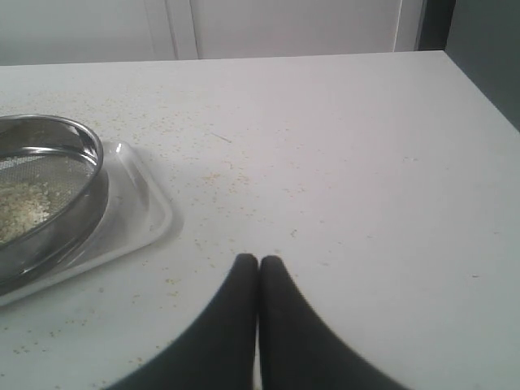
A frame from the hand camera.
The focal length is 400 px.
### Gripper fingertips to the tray @ 138,217, straight line: at most 140 mm?
A) Yes B) No
B

### With the tray @ 138,217 as the reference, is the sieve to its left or right in the image?
A) left B) right
A

### Would the fingertips go beyond being level with the sieve if the gripper moved 180 mm the way it points?
A) Yes B) No
B

